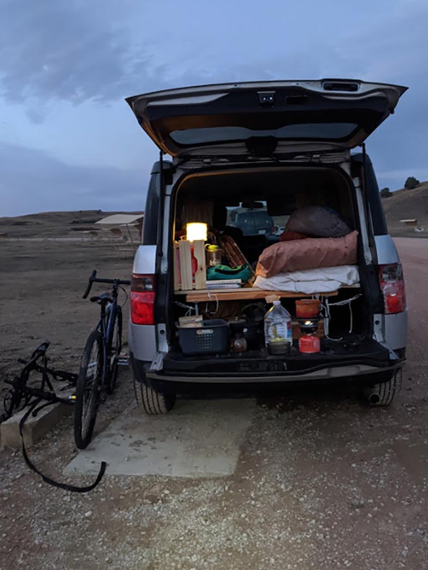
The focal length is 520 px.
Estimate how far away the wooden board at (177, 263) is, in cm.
412.5
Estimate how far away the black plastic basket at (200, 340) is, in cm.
373.2
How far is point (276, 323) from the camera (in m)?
3.908
